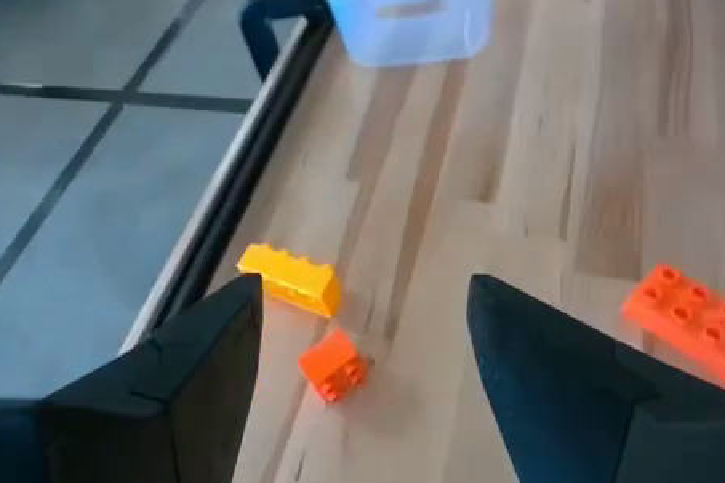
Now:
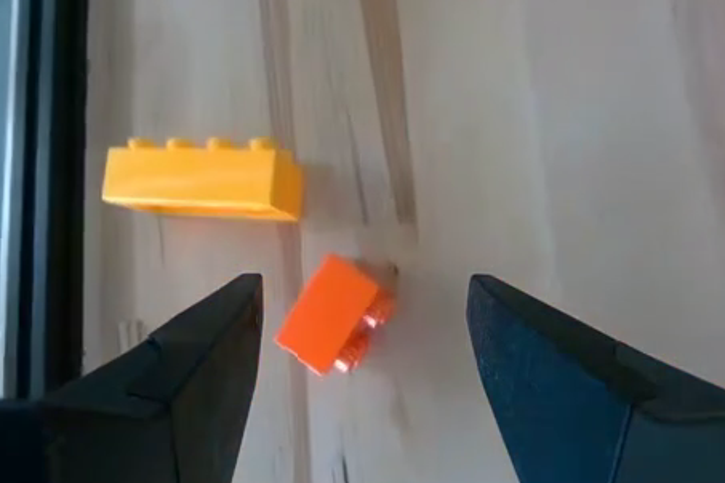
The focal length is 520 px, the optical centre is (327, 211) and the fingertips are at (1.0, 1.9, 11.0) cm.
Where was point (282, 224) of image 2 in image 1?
[321, 318]
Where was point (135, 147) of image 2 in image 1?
[264, 247]
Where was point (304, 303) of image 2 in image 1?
[318, 348]
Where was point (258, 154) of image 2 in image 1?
[325, 271]
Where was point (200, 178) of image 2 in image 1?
[292, 272]
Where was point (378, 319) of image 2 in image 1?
[353, 372]
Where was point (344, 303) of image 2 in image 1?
[338, 354]
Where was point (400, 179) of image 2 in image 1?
[393, 317]
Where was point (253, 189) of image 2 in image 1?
[315, 286]
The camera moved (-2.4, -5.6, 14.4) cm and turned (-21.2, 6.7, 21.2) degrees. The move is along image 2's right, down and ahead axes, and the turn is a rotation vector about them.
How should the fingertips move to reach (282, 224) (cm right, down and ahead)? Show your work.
In image 1: (321, 318)
Lens distortion: small
With the camera's turn undone = (321, 318) rotated by (21.2, -6.7, -21.2) degrees = (264, 134)
Disparity in y = 134 - 224 = -90 px
Pixels from centre = 134 - 211 = -77 px
Depth = (focal length * move down - pixels from centre * move ahead) / disparity = (520 * (-5.6) - (-77) * 14.4) / (-90) = (-2912 - (-1108.8)) / (-90) = -1803.2 / (-90) = 20.0 cm
Right of the camera = (x - centre x) * depth / focal length = (282 - 327) * 20.0 / 520 = -1.7 cm
Down from the camera = (y - centre y) * depth / focal length = (224 - 211) * 20.0 / 520 = 0.5 cm
From the fingertips = (right, down, depth) - fingertips = (-1.7, 0.5, 20.0) - (1.0, 1.9, 11.0) = (-2.7, -1.4, 9.0) cm
Between the fingers? no
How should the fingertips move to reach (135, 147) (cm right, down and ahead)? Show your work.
In image 1: (264, 247)
Lens distortion: small
With the camera's turn undone = (264, 247) rotated by (21.2, -6.7, -21.2) degrees = (180, 87)
Disparity in y = 87 - 147 = -60 px
Pixels from centre = 87 - 211 = -124 px
Depth = (focal length * move down - pixels from centre * move ahead) / disparity = (520 * (-5.6) - (-124) * 14.4) / (-60) = (-2912 - (-1785.6)) / (-60) = -1126.4 / (-60) = 18.8 cm
Right of the camera = (x - centre x) * depth / focal length = (135 - 327) * 18.8 / 520 = -6.9 cm
Down from the camera = (y - centre y) * depth / focal length = (147 - 211) * 18.8 / 520 = -2.3 cm
From the fingertips = (right, down, depth) - fingertips = (-6.9, -2.3, 18.8) - (1.0, 1.9, 11.0) = (-7.9, -4.2, 7.8) cm
Between the fingers? no
